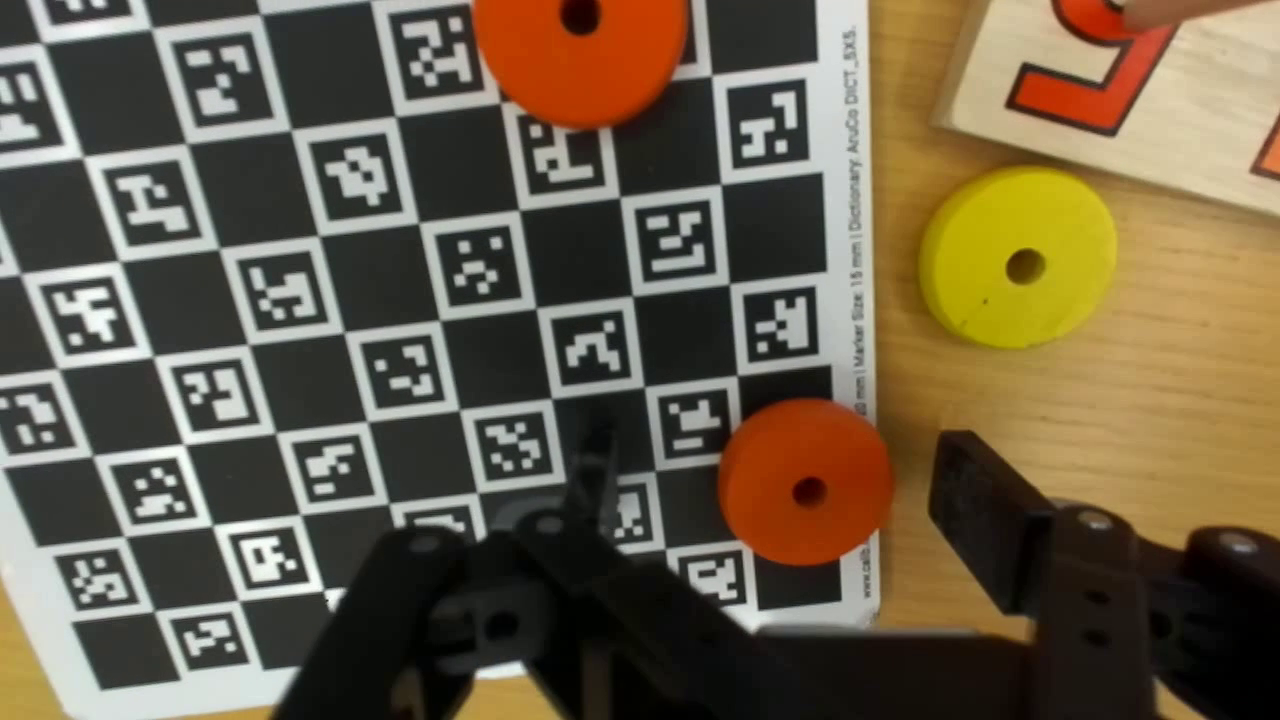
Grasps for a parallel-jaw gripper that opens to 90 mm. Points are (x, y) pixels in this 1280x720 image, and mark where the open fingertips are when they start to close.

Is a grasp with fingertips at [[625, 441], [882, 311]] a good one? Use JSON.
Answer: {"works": false, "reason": "slips"}

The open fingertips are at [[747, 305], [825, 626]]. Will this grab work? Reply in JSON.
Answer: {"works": true}

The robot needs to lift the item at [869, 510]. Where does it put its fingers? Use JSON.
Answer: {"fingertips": [[678, 531], [926, 415]]}

